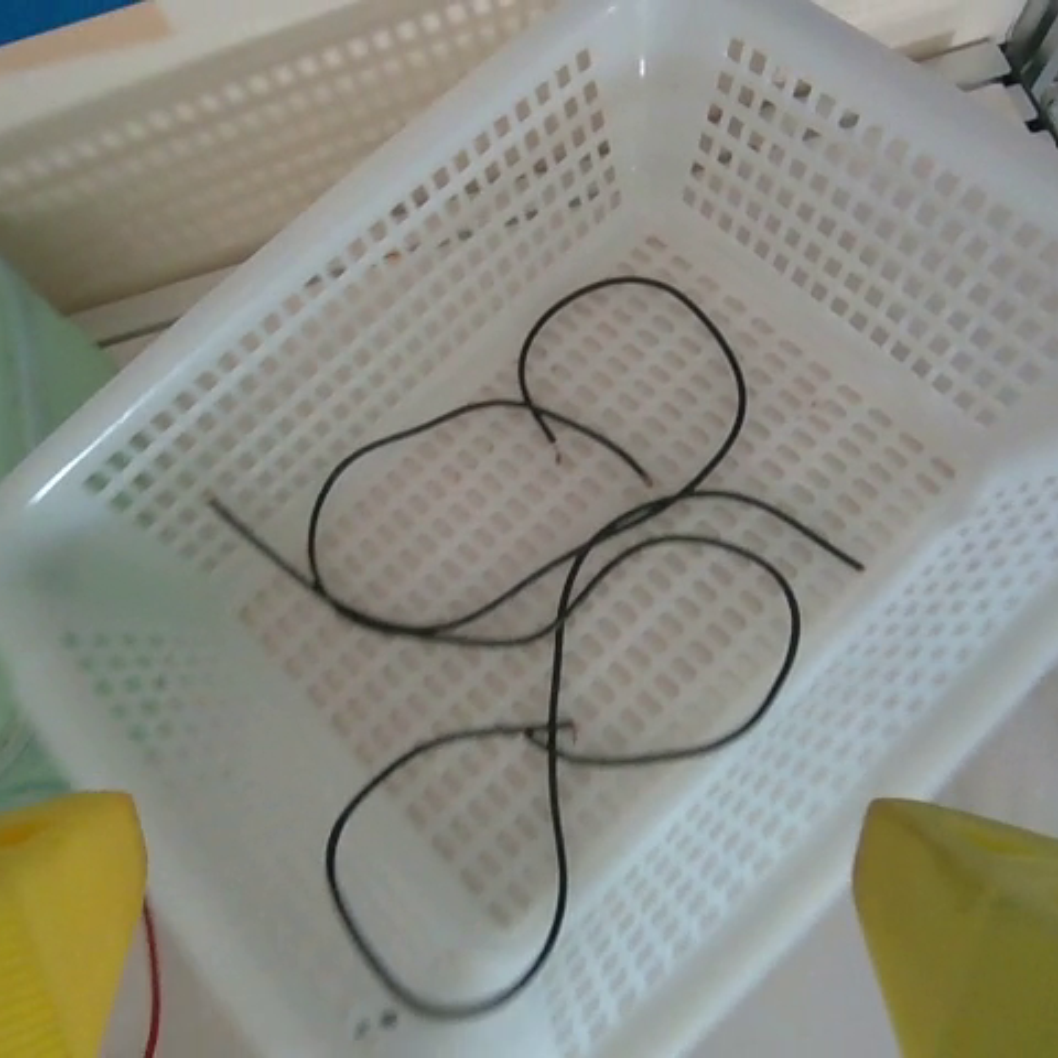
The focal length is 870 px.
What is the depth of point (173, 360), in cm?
29.8
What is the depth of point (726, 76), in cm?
33.7
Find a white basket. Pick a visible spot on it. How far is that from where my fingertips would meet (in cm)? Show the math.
Where the fingertips would meet: pixel (502, 838), depth ≈ 9.4 cm
White basket: pixel (957, 318), depth ≈ 32.3 cm
Forward = object depth − fingertip depth = 32.3 − 9.4 = 22.9 cm
Right of the fingertips ≈ 17.5 cm
Down from the fingertips ≈ -11.3 cm
Total distance = √(forward² + right² + down²) = √(22.9² + 17.5² + (-11.3)²) = 31.0 cm
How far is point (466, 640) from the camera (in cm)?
34.8
